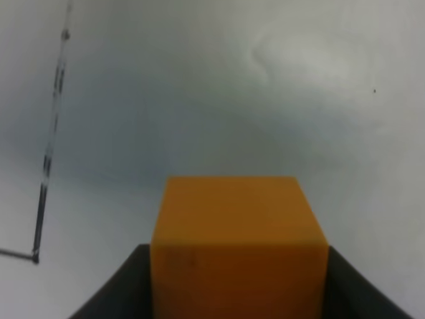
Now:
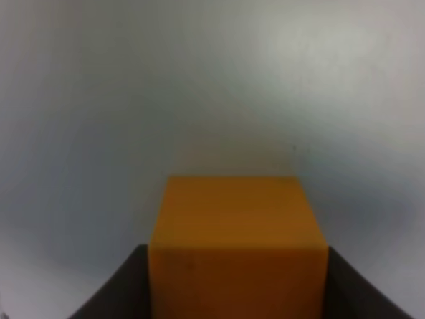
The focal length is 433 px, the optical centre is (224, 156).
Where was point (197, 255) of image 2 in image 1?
moved
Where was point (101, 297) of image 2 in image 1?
on the gripper
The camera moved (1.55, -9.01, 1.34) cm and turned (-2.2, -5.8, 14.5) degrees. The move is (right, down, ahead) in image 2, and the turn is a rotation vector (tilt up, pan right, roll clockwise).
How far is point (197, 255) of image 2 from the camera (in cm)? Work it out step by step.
Match in image 1: it moved, so can't triangulate
Estimated depth: about 10.2 cm
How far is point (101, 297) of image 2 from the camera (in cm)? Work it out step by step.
Match in image 1: it moves with the camera, so can't triangulate
Estimated depth: about 9.2 cm
